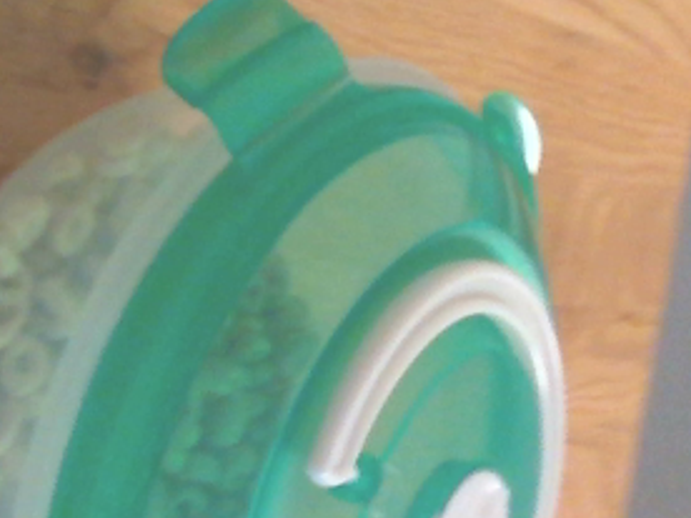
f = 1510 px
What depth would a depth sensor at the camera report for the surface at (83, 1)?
Approx. 31.1 cm
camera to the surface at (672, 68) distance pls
Approx. 58.1 cm
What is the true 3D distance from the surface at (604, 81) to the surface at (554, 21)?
Approx. 5.1 cm
